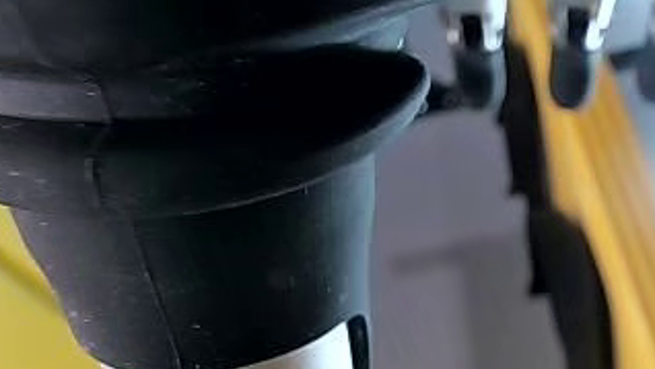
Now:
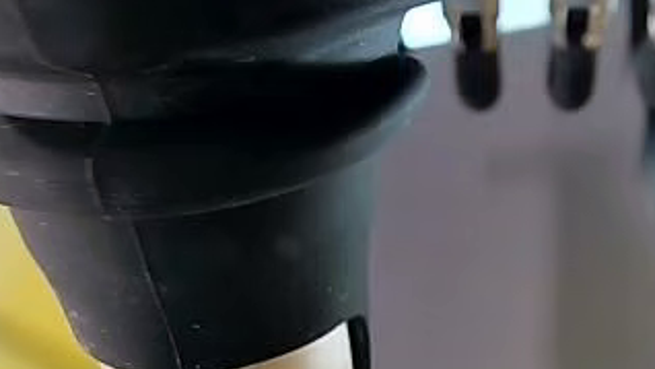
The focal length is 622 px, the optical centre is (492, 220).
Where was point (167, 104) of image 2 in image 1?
on the gripper
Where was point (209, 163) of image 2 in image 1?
on the gripper
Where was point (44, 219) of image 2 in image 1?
on the gripper
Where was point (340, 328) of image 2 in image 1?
on the gripper
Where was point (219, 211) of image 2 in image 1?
on the gripper
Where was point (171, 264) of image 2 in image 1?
on the gripper
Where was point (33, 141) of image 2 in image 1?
on the gripper
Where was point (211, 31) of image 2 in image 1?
on the gripper
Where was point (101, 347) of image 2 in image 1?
on the gripper
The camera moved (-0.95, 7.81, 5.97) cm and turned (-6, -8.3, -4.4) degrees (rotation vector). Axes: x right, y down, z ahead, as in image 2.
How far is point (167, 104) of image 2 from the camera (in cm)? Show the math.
In image 1: it moves with the camera, so can't triangulate
Estimated depth ~ 5.3 cm
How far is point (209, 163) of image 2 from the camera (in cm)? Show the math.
In image 1: it moves with the camera, so can't triangulate
Estimated depth ~ 5.4 cm
